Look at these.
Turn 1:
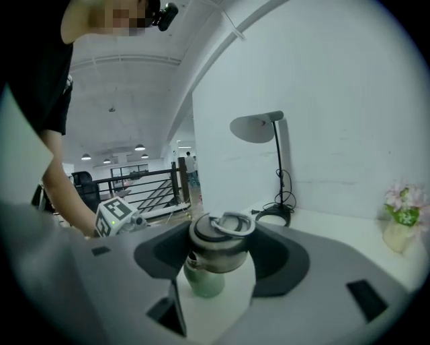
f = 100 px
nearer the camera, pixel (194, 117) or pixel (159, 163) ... pixel (194, 117)
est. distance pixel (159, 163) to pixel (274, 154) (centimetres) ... 652.6
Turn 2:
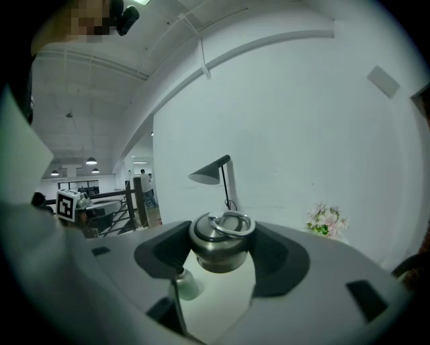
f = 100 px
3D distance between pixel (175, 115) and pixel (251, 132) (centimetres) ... 88.6
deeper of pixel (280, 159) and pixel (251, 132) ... pixel (251, 132)
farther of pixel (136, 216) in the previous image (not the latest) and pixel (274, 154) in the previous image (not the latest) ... pixel (274, 154) in the previous image (not the latest)
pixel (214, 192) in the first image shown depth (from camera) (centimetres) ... 109.4
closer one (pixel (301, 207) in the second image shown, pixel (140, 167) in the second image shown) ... pixel (301, 207) in the second image shown
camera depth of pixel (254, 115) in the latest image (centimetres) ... 58.0
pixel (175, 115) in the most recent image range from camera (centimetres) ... 101.0
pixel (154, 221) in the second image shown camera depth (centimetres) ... 258.9
